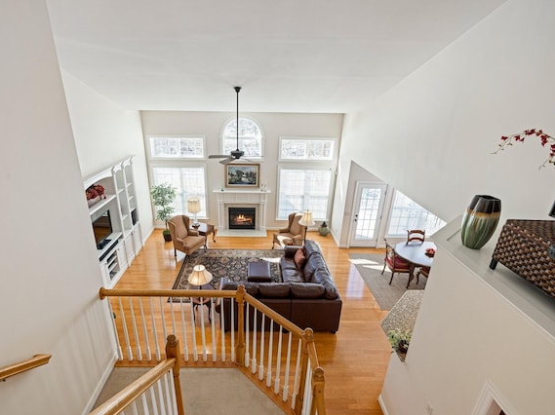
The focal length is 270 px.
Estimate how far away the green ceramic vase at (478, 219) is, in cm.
185.5
